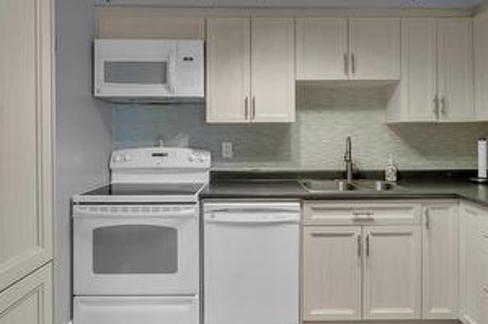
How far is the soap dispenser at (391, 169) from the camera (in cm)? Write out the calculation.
Edge pixels: (391, 154), (391, 184)
Physical span ~ 22.7 cm
Apparent span = 184 - 154 = 30 px
Focal length ~ 410 px
Distance = focal length * physical span / apparent span = 410 * 22.7 / 30 = 310.2 cm
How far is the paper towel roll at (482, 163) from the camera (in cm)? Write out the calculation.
Edge pixels: (482, 137), (482, 182)
Physical span ~ 33.1 cm
Apparent span = 182 - 137 = 45 px
Distance = focal length * physical span / apparent span = 410 * 33.1 / 45 = 301.6 cm
